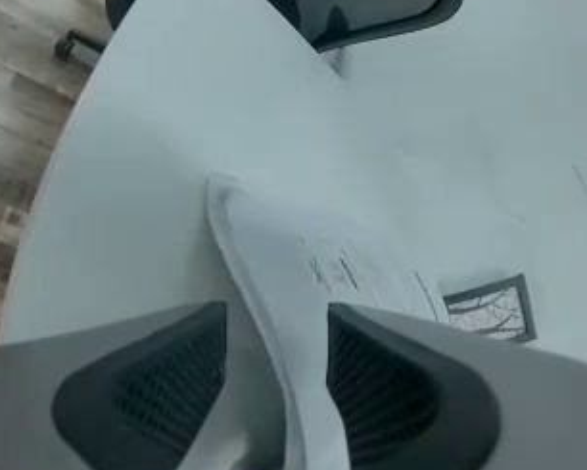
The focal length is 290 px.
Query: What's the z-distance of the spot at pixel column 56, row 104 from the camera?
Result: Approximately 27.3 in.
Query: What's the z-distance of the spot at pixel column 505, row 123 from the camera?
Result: Approximately 19.8 in.
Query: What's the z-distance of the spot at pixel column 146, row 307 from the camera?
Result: Approximately 4.4 in.
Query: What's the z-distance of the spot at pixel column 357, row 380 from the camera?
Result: Approximately 4.0 in.
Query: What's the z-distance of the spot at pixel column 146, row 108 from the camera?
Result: Approximately 5.0 in.
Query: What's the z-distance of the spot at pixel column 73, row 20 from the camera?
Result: Approximately 27.9 in.
